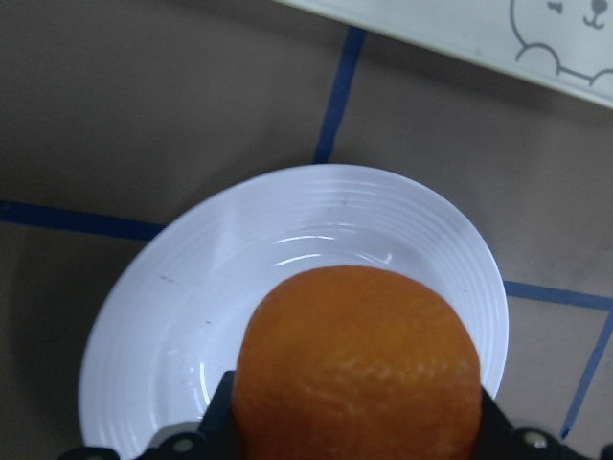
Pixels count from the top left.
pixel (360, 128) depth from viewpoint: 23.6 centimeters.
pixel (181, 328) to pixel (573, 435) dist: 31.6 centimeters.
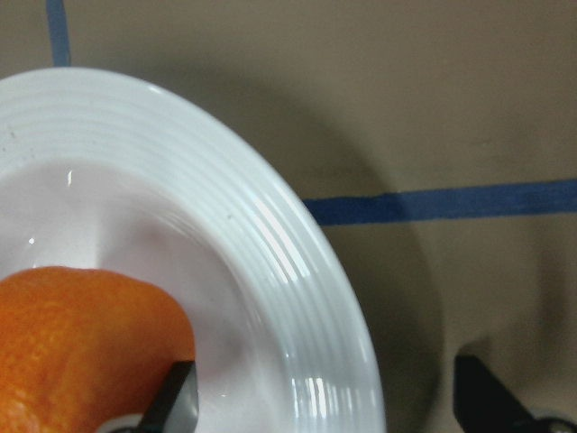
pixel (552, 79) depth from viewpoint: 12.0 centimeters.
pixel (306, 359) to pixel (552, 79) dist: 10.9 centimeters.
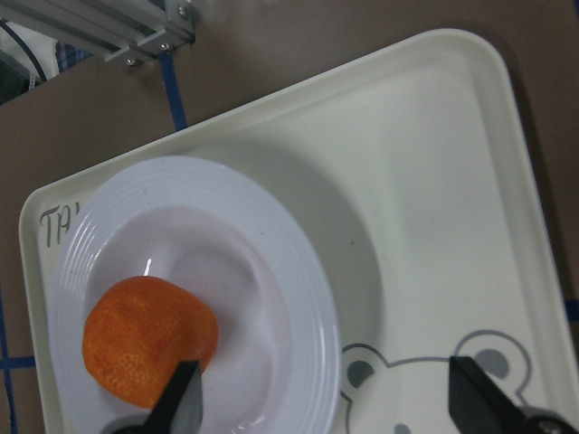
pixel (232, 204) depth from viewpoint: 24.7 centimeters.
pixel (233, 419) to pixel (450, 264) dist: 17.1 centimeters.
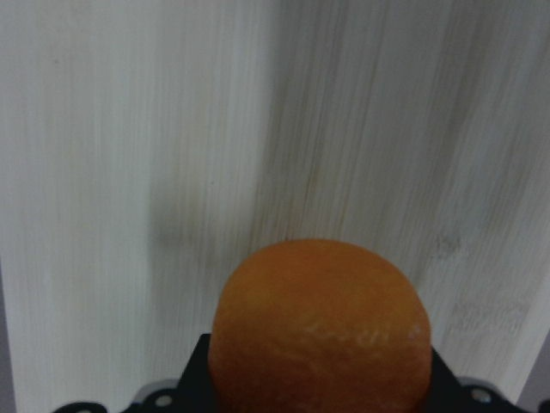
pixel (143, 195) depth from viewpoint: 14.5 centimeters.
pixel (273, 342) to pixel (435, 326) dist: 9.9 centimeters.
